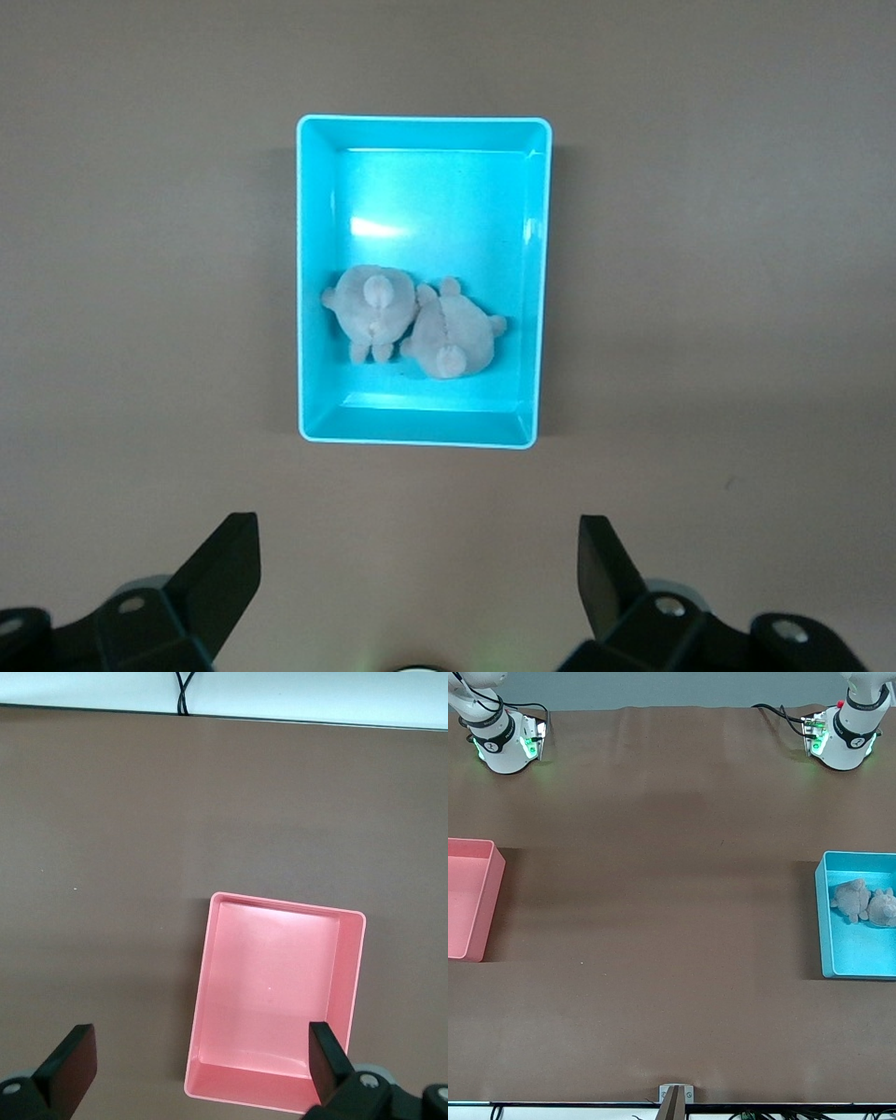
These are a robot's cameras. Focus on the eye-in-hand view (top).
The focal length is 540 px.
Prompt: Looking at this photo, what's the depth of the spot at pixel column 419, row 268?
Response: 24.7 in

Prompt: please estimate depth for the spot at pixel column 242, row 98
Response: 23.8 in

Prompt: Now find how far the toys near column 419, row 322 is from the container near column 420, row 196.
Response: 5.7 in

